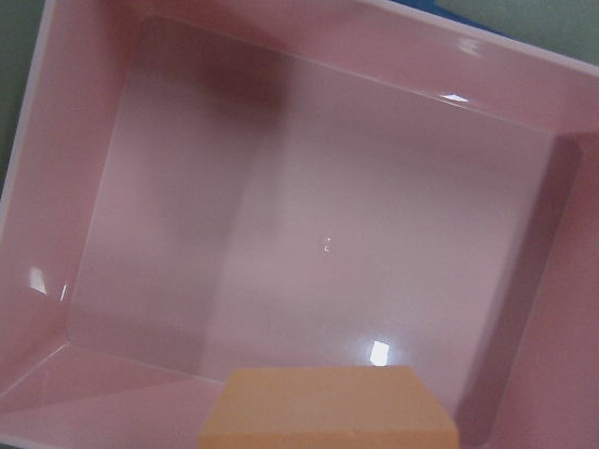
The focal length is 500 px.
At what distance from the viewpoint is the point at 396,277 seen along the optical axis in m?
0.339

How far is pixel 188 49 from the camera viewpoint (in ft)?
1.038

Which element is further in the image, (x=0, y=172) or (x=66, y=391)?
(x=0, y=172)

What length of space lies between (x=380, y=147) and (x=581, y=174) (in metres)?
0.136

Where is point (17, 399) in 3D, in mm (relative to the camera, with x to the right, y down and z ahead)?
(-149, 93, 260)

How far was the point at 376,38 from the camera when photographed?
261 mm

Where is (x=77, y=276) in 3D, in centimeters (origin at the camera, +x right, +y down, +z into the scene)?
(-14.6, 3.4, 32.6)

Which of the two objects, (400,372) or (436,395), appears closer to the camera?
(400,372)

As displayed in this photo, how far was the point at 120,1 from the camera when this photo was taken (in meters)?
0.281

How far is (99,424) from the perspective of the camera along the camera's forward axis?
26.0cm

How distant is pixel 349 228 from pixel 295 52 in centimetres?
11.8

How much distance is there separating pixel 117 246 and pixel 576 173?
12.20 inches

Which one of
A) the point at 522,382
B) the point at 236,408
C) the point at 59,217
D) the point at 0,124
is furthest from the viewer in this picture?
the point at 522,382

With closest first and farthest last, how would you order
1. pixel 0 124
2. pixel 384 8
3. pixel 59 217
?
pixel 384 8 < pixel 59 217 < pixel 0 124

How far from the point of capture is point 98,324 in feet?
1.079

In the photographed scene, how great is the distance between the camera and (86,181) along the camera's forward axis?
302 millimetres

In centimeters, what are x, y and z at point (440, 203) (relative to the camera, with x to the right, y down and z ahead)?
(9.4, -1.4, 33.7)

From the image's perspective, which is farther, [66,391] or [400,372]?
[66,391]

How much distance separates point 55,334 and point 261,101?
20.0 cm

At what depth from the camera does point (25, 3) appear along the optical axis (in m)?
0.308

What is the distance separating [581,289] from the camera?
1.023 ft

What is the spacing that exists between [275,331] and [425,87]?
0.186 metres

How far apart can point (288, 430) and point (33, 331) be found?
0.230 metres
